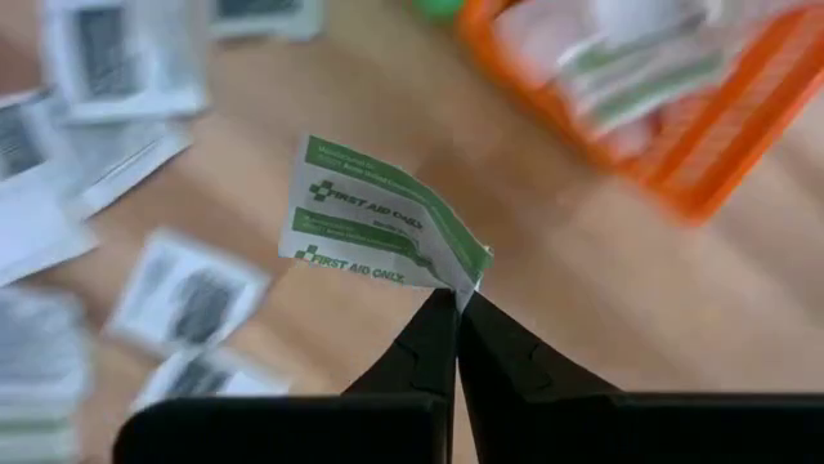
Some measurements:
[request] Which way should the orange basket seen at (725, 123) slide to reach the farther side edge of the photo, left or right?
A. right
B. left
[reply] B
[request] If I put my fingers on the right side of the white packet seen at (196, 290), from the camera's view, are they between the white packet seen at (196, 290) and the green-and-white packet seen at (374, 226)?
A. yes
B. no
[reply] A
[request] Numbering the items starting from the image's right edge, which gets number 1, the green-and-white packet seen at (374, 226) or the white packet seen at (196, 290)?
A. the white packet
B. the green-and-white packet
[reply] B
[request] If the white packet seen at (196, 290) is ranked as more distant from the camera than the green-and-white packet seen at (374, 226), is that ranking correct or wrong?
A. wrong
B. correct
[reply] B
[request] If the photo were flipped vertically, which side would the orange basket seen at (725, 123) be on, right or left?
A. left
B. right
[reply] B
